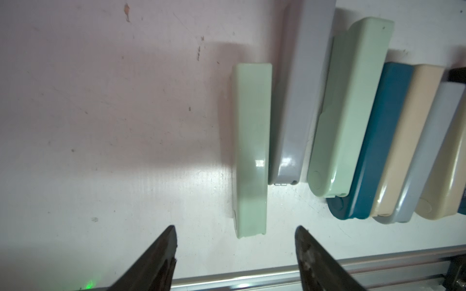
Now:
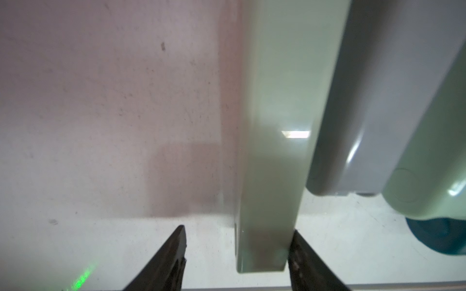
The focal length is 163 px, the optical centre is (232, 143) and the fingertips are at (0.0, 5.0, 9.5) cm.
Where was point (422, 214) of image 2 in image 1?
[324, 194]
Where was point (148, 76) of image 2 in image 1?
[179, 123]
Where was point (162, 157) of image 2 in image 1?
[181, 168]
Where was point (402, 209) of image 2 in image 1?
[317, 194]
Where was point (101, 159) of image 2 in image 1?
[142, 171]
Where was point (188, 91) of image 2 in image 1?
[201, 131]
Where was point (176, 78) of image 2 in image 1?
[194, 124]
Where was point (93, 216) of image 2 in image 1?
[126, 214]
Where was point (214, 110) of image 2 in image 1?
[214, 140]
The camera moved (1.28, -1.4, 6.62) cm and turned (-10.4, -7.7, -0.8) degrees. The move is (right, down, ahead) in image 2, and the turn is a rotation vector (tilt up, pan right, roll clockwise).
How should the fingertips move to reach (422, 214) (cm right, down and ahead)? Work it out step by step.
Same point in image 1: (324, 194)
Lens distortion: small
Without the rotation = (324, 194) rotated by (10.4, 7.7, 0.8) degrees = (350, 167)
Shift in x = 350 - 422 = -72 px
Pixels from centre = 350 - 232 = 118 px
Depth = (focal length * move right - pixels from centre * move ahead) / shift = (163 * 1.28 - 118 * 6.62) / (-72) = (208.64 - 781.16) / (-72) = -572.52 / (-72) = 8.0 cm
Right of the camera: about 9.4 cm
Down from the camera: about 3.3 cm
From the fingertips = (right, down, depth) - fingertips = (9.4, 3.3, 8.0) - (0.0, 5.0, 9.5) = (9.4, -1.7, -1.5) cm
Between the fingers? no
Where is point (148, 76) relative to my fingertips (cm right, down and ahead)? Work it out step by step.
Same point in image 1: (179, 123)
Lens distortion: small
Without the rotation = (179, 123) rotated by (10.4, 7.7, 0.8) degrees = (201, 93)
Shift in x = 201 - 148 = 53 px
Pixels from centre = 201 - 232 = -31 px
Depth = (focal length * move right - pixels from centre * move ahead) / shift = (163 * 1.28 - (-31) * 6.62) / 53 = (208.64 - (-205.22)) / 53 = 413.86 / 53 = 7.8 cm
Right of the camera: about -4.1 cm
Down from the camera: about -3.0 cm
From the fingertips = (right, down, depth) - fingertips = (-4.1, -3.0, 7.8) - (0.0, 5.0, 9.5) = (-4.1, -8.0, -1.7) cm
Between the fingers? no
